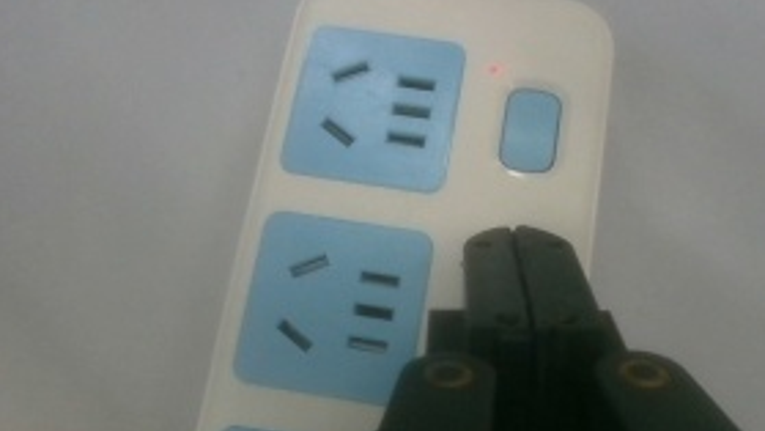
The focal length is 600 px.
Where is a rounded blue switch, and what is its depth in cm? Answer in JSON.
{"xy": [530, 130], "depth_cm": 12.6}
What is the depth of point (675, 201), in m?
0.15
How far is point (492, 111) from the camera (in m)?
0.13
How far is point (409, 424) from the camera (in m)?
0.06
